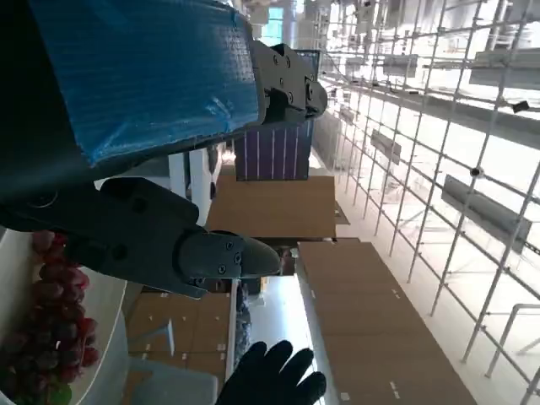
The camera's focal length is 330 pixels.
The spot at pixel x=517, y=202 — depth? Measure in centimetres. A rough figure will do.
It's about 269 centimetres away.
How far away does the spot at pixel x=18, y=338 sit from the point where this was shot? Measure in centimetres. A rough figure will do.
Approximately 28 centimetres.
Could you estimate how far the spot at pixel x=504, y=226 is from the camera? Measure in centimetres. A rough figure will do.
271 centimetres, roughly.
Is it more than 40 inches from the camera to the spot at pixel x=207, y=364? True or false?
True
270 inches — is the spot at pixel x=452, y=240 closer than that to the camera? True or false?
True
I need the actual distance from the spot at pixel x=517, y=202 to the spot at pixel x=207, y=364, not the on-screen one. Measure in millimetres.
Roughly 2714 millimetres.
